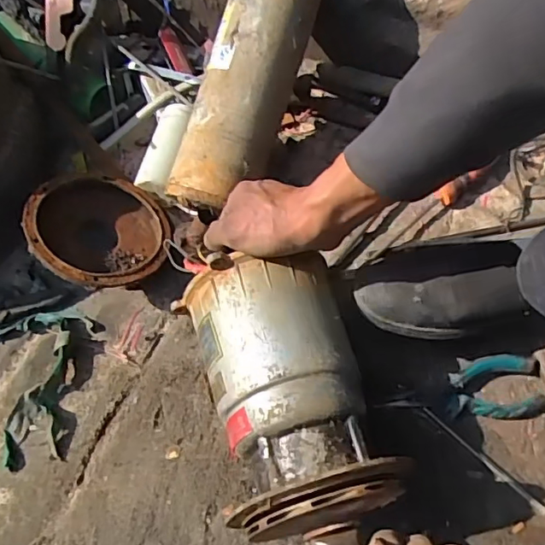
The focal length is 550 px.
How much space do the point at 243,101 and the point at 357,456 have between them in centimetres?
36.6

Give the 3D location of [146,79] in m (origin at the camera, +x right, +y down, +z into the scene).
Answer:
(-0.170, -0.260, 0.728)

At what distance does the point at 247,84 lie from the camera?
1.863 feet

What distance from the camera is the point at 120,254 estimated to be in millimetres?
594

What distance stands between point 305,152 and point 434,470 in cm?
40.9

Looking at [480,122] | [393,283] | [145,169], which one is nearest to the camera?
[480,122]

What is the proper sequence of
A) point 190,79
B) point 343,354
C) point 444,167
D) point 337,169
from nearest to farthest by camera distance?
point 444,167 → point 337,169 → point 343,354 → point 190,79

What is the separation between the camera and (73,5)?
69.1 cm

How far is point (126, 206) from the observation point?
24.74 inches

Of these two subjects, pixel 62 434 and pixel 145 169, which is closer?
pixel 62 434

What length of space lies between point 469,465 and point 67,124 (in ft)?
1.999

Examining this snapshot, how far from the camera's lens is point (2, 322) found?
1.909 ft

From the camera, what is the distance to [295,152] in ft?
2.336

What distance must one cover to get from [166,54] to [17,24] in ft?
0.766

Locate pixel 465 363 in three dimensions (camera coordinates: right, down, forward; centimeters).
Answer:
(19.4, 9.2, 55.6)

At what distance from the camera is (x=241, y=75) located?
56.7cm

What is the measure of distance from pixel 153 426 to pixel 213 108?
1.083 ft

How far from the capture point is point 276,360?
41.9cm

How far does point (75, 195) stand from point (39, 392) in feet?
0.699

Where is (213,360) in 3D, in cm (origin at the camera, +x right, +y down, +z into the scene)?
(-4.9, 7.3, 45.3)

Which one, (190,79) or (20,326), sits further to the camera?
(190,79)

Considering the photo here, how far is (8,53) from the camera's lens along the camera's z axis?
0.755 m
